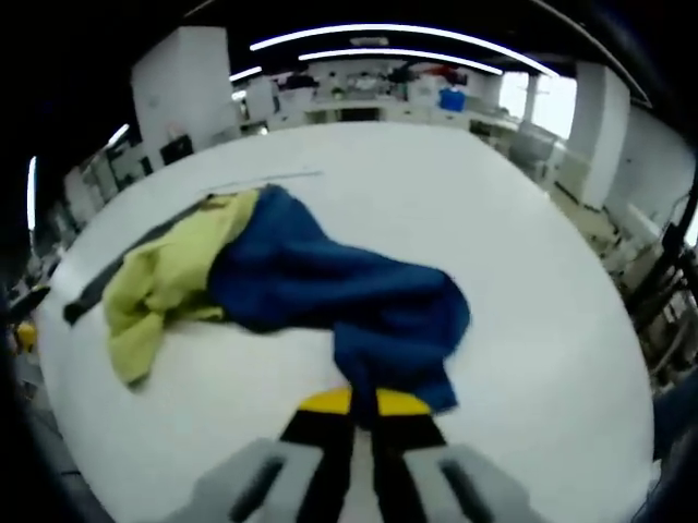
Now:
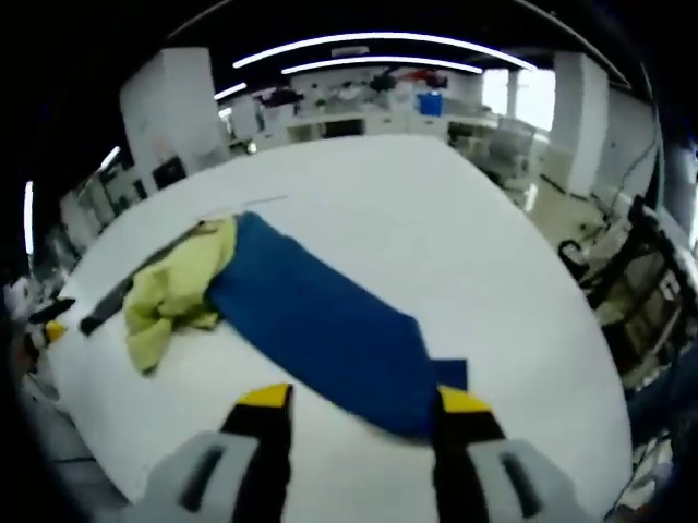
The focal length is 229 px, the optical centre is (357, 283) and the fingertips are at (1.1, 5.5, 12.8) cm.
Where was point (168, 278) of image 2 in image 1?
[158, 263]
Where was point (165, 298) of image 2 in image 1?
[154, 287]
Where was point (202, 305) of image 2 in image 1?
[204, 293]
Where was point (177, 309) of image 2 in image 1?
[170, 301]
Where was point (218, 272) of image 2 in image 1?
[224, 253]
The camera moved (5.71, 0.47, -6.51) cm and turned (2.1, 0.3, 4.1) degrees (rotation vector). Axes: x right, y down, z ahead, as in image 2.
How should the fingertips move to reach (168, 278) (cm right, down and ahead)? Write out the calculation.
Match in image 1: (158, 263)
Lens distortion: too large to triangulate
Estimated depth ≈ 20.7 cm
Right of the camera ≈ -22.9 cm
Down from the camera ≈ -0.6 cm
Offset = (right, down, depth) - fingertips = (-22.9, -0.6, 20.7) - (1.1, 5.5, 12.8) = (-24.0, -6.1, 7.9) cm
Between the fingers? no
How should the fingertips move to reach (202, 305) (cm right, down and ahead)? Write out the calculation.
Match in image 1: (204, 293)
Lens distortion: too large to triangulate
Estimated depth ≈ 22.3 cm
Right of the camera ≈ -18.2 cm
Down from the camera ≈ 2.6 cm
Offset = (right, down, depth) - fingertips = (-18.2, 2.6, 22.3) - (1.1, 5.5, 12.8) = (-19.3, -2.9, 9.5) cm
Between the fingers? no
